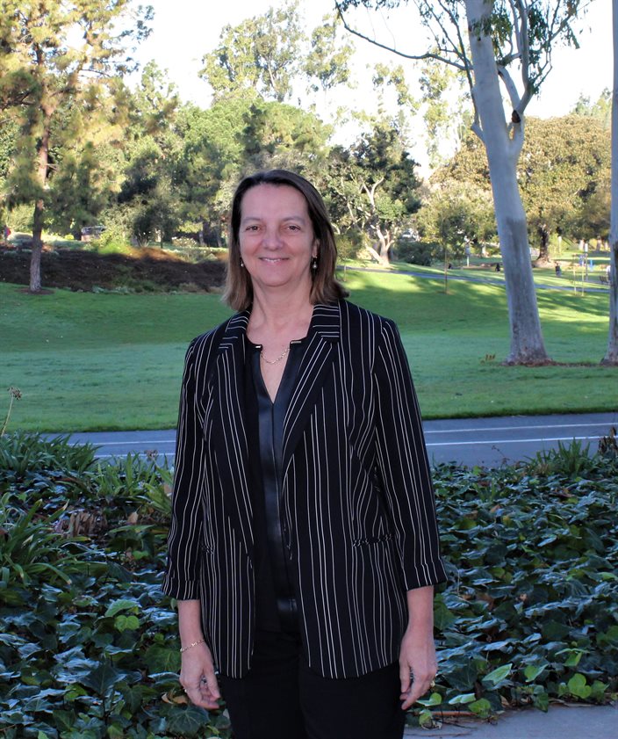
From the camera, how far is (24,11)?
3934cm

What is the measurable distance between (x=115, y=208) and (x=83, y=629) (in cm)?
4940

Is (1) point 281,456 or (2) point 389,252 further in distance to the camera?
(2) point 389,252

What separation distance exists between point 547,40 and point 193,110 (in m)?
57.6

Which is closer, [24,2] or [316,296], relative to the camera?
[316,296]

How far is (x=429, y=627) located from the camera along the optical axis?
2.33 meters

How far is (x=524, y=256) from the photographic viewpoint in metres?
21.8

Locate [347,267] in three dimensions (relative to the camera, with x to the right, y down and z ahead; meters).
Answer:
(2.22, -5.92, 57.44)

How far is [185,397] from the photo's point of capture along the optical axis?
252 cm

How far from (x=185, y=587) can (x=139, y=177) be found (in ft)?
171

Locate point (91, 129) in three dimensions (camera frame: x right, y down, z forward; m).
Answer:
(-8.84, -9.75, 40.19)

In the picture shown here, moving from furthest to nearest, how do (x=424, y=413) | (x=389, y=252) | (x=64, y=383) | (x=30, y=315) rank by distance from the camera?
(x=389, y=252) > (x=30, y=315) > (x=64, y=383) > (x=424, y=413)

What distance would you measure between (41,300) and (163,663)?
38.4 meters

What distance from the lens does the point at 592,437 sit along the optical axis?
11.9 meters

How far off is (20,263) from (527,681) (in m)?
46.1

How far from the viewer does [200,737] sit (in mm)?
3590

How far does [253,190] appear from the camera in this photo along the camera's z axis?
2.53m

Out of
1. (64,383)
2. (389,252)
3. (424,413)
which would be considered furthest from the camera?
(389,252)

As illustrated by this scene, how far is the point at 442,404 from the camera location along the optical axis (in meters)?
15.8

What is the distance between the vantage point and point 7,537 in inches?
201

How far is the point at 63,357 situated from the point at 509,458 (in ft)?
65.4

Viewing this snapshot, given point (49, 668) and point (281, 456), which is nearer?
point (281, 456)

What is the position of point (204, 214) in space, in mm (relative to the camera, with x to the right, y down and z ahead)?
(-6201, -9133, 58406)
